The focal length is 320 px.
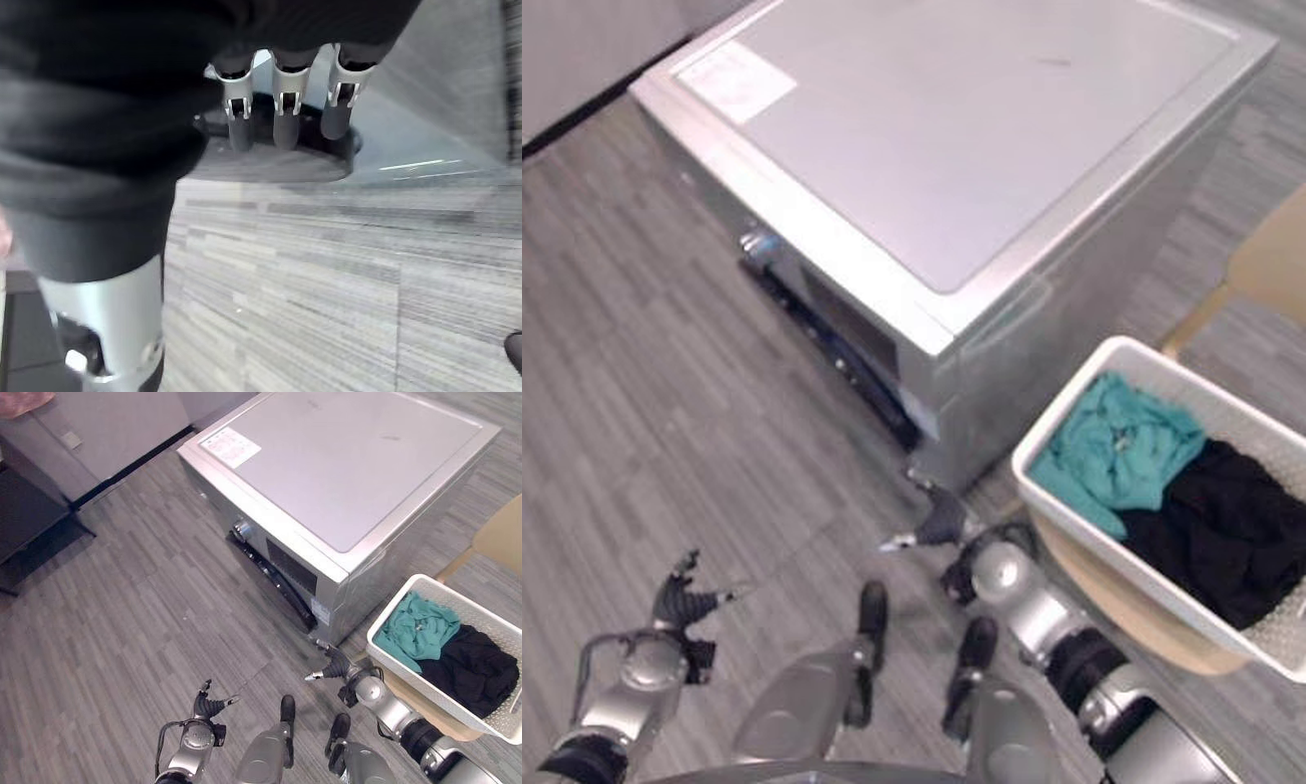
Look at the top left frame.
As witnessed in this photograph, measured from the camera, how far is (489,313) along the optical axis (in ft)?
1.655

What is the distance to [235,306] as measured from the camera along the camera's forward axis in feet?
3.274

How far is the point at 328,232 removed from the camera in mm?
743

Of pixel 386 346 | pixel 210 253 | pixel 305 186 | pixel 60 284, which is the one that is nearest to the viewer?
pixel 60 284

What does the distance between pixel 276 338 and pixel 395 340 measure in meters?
0.331

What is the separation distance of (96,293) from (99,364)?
0.027 m

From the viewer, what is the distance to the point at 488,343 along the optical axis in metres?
0.500

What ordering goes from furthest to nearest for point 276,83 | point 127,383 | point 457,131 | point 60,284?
point 457,131 → point 276,83 → point 127,383 → point 60,284

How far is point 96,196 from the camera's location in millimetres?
58

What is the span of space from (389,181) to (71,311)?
64.5cm

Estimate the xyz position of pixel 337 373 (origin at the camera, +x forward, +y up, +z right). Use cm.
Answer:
(68.6, -37.4, 16.0)

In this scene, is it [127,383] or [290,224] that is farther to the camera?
[290,224]

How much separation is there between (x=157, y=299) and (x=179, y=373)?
136.1cm

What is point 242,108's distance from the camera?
15.2 centimetres

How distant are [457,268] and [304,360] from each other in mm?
411

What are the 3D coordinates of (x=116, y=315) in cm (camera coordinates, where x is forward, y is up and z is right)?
(8.0, -3.1, -3.7)

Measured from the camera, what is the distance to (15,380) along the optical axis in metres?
1.205

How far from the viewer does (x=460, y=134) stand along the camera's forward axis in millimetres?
382

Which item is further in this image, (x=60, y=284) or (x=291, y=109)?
(x=291, y=109)

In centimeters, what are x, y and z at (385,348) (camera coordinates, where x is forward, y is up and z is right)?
(61.5, -28.4, 23.1)

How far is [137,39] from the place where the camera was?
0.160 ft

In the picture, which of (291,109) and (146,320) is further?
(291,109)

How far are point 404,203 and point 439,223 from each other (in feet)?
0.232
